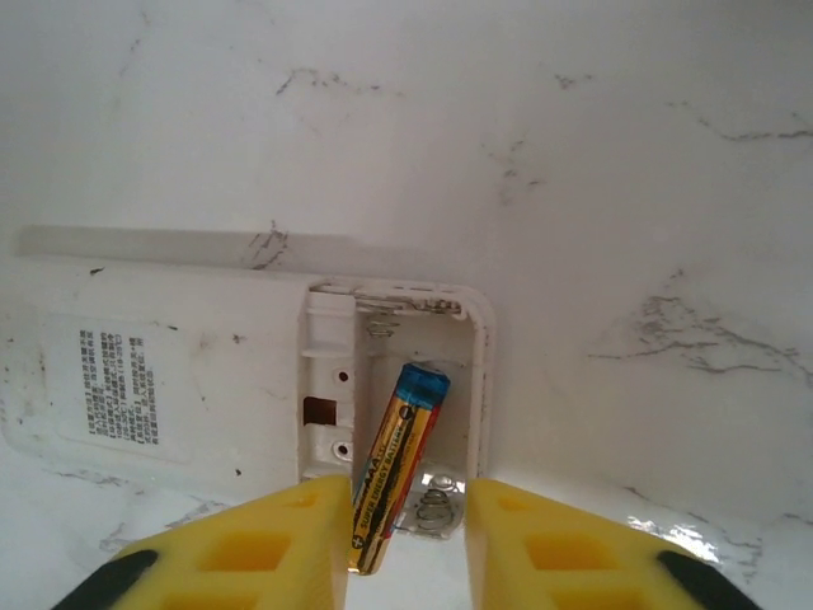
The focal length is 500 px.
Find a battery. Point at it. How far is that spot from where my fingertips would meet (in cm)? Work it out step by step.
Where the fingertips would meet: pixel (409, 502), depth ≈ 9.3 cm
Battery: pixel (422, 388), depth ≈ 10.0 cm
Ahead = object depth - fingertip depth = 10.0 - 9.3 = 0.7 cm
Right of the fingertips ≈ 0.3 cm
Down from the fingertips ≈ -2.0 cm
Straight-line distance = √(ahead² + right² + down²) = √(0.7² + 0.3² + (-2.0)²) = 2.1 cm
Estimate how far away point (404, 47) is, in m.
0.101
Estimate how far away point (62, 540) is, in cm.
15.1
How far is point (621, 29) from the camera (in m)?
0.090
